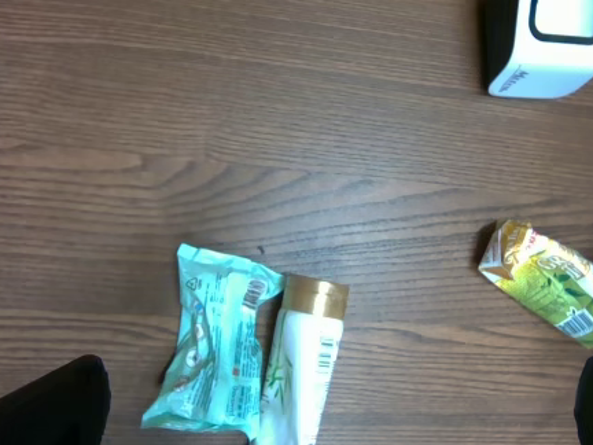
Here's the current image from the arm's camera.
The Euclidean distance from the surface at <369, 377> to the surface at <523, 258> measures 155 millimeters.
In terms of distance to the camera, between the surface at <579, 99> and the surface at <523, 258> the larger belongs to the surface at <579, 99>.
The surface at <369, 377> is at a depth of 357 millimeters.
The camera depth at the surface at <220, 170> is 361 millimeters.
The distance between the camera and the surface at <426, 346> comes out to 364 millimeters.
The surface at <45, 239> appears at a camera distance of 342 millimeters.
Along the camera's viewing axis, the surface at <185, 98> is 365 millimeters out.
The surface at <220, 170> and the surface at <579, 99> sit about 345 millimeters from each other.
